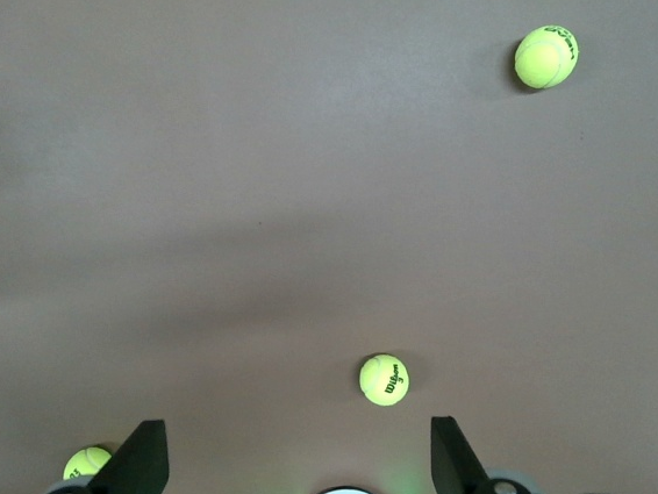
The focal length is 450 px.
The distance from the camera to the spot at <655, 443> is 67 cm.
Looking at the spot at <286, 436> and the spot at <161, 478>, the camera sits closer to the spot at <161, 478>.
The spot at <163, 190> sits 59 cm from the camera.
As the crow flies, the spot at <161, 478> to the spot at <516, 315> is 58 cm.
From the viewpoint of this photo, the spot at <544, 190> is 59 cm away.
